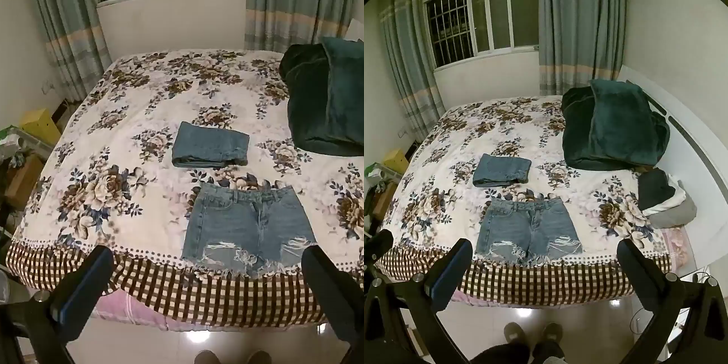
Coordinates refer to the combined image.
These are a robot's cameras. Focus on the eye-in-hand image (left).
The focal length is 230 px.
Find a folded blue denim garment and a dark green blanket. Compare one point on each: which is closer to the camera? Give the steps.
Folded blue denim garment: at (210, 145), depth ~ 102.0 cm
Dark green blanket: at (346, 101), depth ~ 88.1 cm
Depths: 88.1 < 102.0
Closer: dark green blanket
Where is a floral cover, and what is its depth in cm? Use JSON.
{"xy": [137, 135], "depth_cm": 112.8}
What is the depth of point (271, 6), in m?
1.439
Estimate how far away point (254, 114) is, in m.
1.175
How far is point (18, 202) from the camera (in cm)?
134.6
